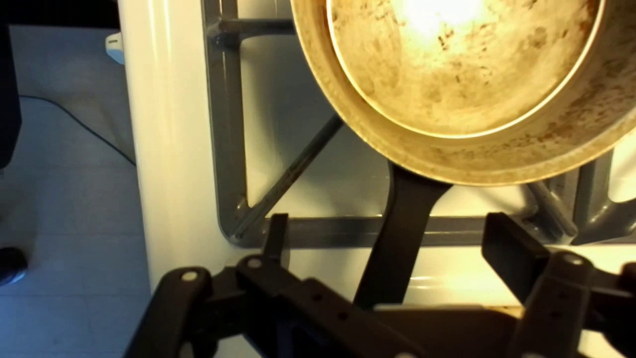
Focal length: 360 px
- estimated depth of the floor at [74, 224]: 1.146 m
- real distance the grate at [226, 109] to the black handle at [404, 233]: 0.131 m
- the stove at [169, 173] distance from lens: 0.229 m
